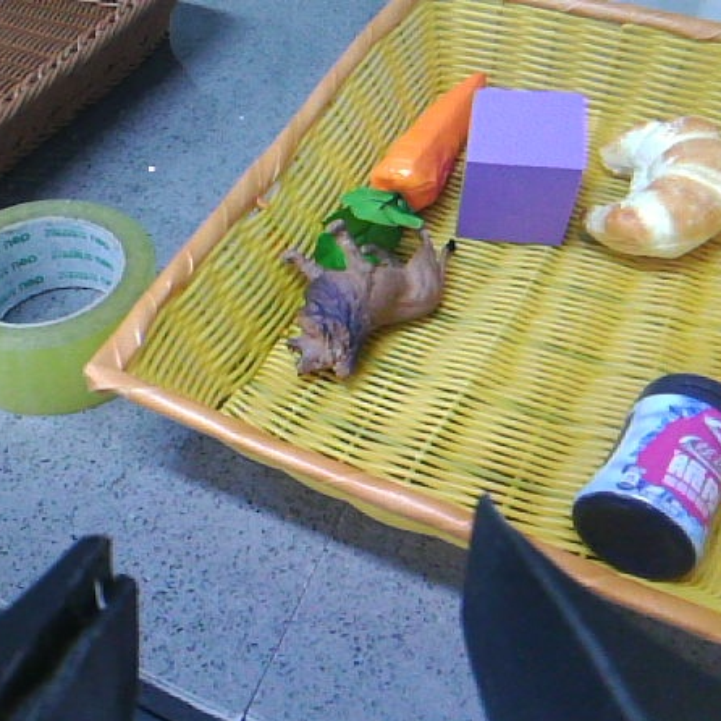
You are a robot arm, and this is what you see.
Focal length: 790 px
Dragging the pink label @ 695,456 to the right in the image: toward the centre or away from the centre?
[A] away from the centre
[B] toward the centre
[A] away from the centre
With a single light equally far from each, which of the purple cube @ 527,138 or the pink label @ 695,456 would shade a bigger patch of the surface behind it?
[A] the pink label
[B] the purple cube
[B] the purple cube
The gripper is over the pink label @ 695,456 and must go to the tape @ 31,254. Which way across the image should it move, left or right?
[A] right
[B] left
[B] left
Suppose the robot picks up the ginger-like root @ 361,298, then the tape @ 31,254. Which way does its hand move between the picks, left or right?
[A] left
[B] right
[A] left
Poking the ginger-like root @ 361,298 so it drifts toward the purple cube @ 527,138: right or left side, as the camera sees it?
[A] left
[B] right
[A] left
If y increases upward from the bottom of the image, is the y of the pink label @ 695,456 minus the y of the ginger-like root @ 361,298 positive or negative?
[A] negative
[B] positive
[A] negative
